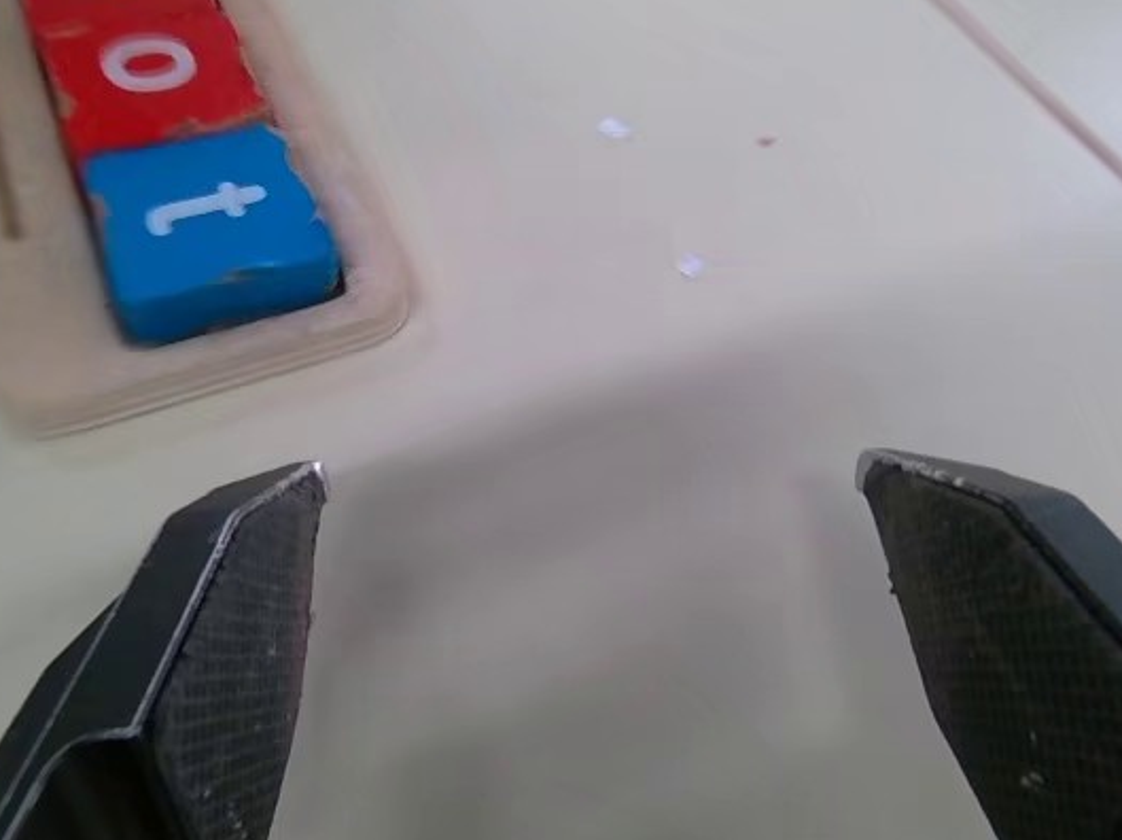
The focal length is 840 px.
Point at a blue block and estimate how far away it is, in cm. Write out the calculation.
Pixel: (217, 240)
Opposite edges: (104, 255), (315, 205)
Size in pixels = √((315 − 104)² + (255 − 205)²) = 217 px
Real size ≈ 3.1 cm
Distance from the camera = focal length × real size / size in pixels = 840 × 3.1 / 217 = 12.0 cm
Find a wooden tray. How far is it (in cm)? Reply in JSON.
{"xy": [56, 359], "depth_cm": 11.5}
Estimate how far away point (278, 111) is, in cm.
14.2
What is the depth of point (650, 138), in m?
0.156
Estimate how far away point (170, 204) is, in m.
0.122
